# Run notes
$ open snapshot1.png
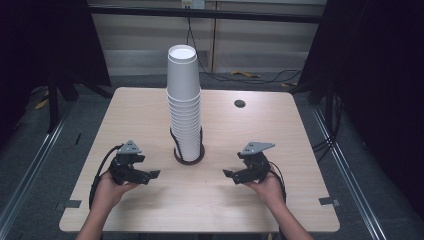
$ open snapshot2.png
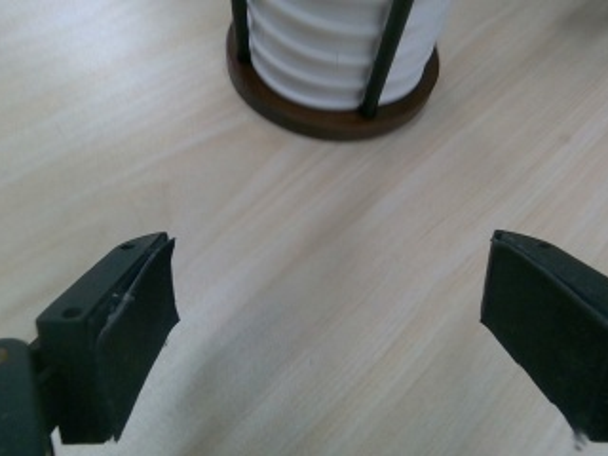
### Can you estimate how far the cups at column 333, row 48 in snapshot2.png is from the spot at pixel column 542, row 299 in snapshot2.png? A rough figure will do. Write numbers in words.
twelve centimetres

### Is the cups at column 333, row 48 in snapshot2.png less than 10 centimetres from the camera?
no

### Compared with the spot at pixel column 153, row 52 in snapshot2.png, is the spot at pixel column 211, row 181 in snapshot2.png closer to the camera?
yes

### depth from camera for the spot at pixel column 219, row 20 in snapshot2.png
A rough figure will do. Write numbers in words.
twenty-two centimetres

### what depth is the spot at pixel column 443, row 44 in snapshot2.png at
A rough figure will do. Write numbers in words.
twenty-four centimetres

